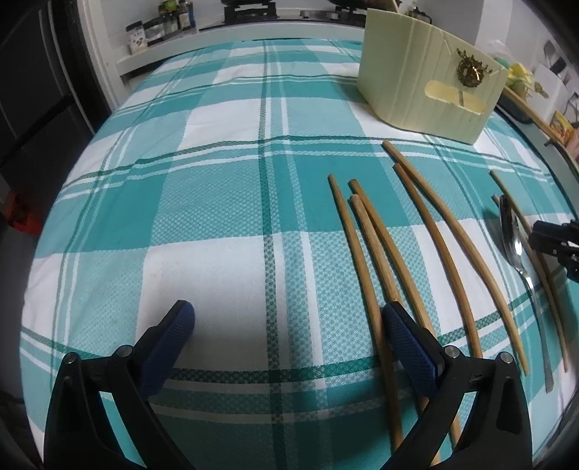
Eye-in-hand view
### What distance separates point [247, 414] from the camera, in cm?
8.0

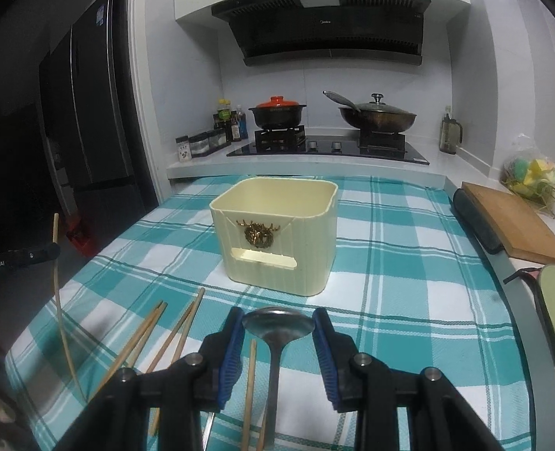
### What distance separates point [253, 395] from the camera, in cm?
19.9

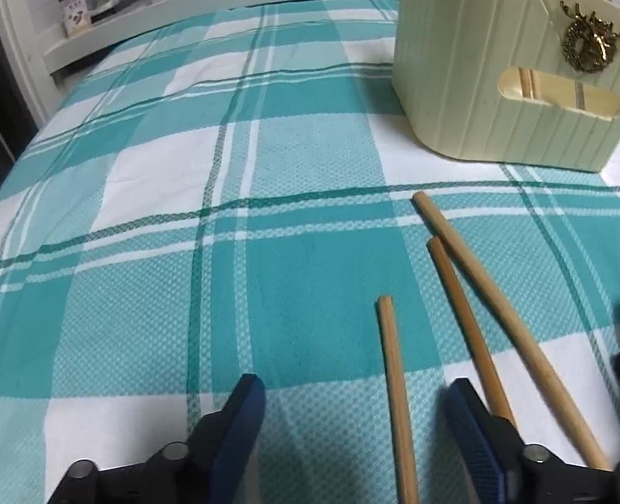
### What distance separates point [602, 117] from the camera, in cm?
14.8

